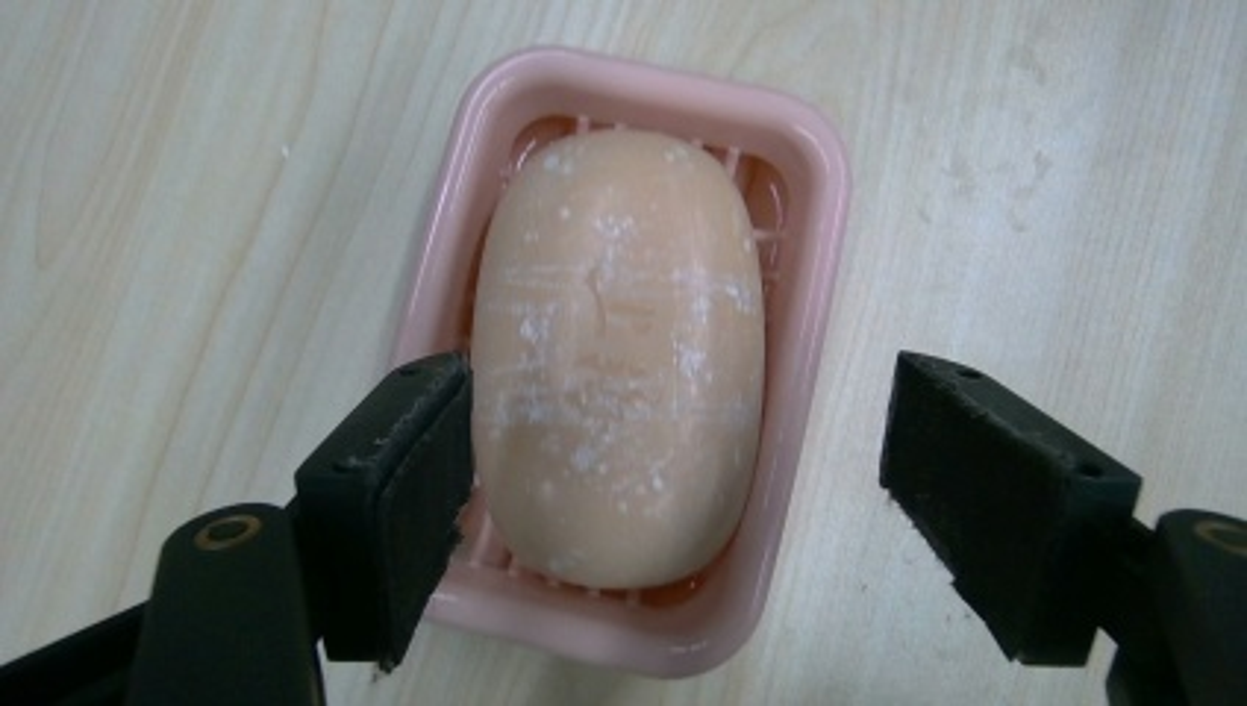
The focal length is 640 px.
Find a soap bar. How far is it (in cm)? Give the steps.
Pixel: (616, 316)
Endpoints: (617, 130), (617, 586)
Span in pixels = 586 - 130 = 456 px
Actual span ≈ 9.0 cm
Distance = focal length × actual span / span in pixels = 640 × 9.0 / 456 = 12.6 cm
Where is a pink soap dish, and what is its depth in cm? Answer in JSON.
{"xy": [663, 630], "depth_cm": 12.7}
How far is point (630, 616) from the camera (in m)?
0.13
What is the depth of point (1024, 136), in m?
0.16
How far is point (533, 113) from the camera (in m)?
0.14
